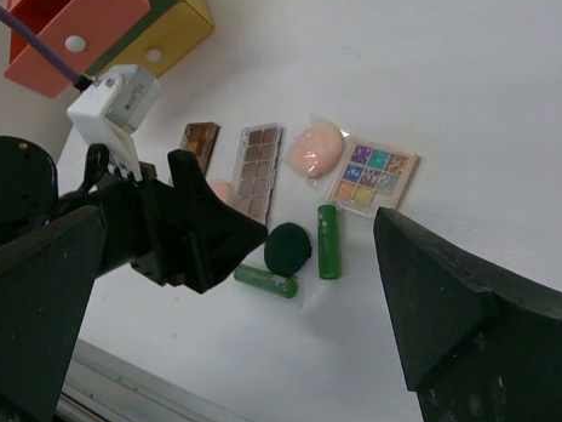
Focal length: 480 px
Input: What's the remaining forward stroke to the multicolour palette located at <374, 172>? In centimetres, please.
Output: About 19.2 cm along the axis.
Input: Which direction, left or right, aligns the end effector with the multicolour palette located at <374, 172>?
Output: Right, no doubt.
